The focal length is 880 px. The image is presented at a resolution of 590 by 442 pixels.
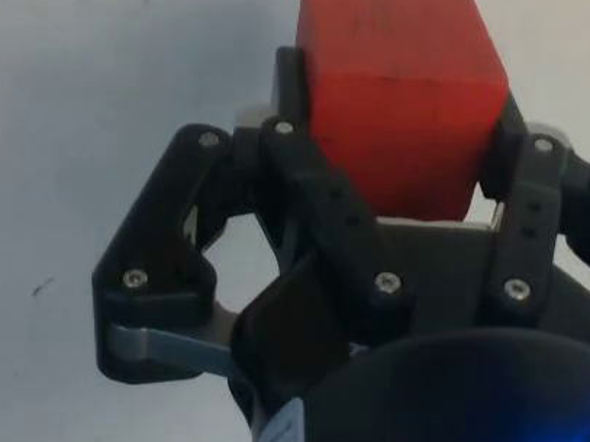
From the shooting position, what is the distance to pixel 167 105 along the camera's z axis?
1.260ft

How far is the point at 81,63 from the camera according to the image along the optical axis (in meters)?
0.368

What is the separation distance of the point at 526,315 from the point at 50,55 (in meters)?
0.281

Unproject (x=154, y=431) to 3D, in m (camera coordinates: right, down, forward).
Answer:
(-0.084, 0.125, 0.526)

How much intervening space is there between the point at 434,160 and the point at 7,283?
303 millimetres

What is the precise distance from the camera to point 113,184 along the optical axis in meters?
0.409

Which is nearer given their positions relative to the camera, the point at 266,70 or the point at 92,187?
the point at 266,70

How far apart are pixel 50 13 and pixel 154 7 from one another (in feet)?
0.136

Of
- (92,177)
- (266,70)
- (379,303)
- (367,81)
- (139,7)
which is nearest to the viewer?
(379,303)

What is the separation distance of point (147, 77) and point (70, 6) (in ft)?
0.141

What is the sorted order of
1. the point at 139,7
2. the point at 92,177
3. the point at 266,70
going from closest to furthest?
1. the point at 139,7
2. the point at 266,70
3. the point at 92,177

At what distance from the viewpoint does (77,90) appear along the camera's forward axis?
1.233 ft

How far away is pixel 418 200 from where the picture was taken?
207 millimetres

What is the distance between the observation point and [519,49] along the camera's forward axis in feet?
1.260

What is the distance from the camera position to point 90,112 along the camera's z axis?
383 millimetres

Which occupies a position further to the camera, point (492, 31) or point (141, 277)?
point (492, 31)

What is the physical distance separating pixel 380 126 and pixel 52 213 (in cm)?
26.1

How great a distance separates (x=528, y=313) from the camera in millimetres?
132

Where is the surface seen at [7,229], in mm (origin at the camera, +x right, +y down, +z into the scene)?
(-137, 4, 420)

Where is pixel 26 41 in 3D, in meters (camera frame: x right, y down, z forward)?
(-0.109, -0.073, 0.359)

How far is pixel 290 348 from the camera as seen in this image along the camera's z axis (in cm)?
13.6

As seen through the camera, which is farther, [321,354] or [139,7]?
[139,7]

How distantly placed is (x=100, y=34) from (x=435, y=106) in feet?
0.688
